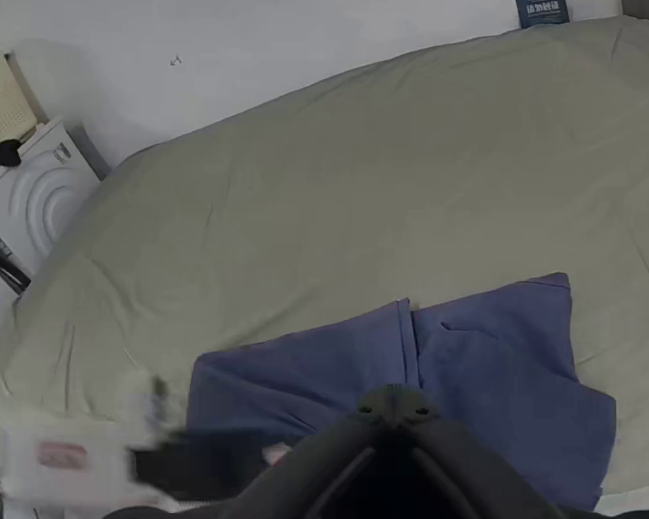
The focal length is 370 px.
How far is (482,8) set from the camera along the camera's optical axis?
2.999 ft

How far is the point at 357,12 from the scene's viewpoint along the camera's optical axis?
3.276 feet

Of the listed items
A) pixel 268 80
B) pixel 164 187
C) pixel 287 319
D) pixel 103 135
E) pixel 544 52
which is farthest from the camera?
pixel 103 135

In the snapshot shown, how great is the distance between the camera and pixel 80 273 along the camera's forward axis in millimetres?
806

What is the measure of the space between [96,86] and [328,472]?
174.3 cm

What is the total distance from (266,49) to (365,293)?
41.86 inches

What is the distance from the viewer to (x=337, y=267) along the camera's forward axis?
1.510 feet

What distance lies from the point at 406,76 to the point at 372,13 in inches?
14.26

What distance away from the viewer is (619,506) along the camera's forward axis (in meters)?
0.182

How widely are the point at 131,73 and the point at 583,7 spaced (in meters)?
1.684

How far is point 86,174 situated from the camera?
4.621 ft

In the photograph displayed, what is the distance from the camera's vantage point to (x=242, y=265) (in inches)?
21.46

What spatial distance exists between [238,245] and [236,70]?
904 millimetres

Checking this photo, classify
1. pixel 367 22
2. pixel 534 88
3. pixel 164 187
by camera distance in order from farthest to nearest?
pixel 367 22 → pixel 164 187 → pixel 534 88

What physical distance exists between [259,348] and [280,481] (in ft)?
1.092

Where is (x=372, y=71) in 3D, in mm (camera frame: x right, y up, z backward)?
(124, 539, -966)

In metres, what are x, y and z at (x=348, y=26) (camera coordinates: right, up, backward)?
(0.049, 0.748, -1.036)

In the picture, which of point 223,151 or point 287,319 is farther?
point 223,151

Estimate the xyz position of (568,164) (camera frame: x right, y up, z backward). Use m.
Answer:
(0.324, 0.127, -0.410)

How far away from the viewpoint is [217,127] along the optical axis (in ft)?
3.802

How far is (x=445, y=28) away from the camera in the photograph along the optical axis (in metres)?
0.986

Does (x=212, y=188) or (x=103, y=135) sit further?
(x=103, y=135)
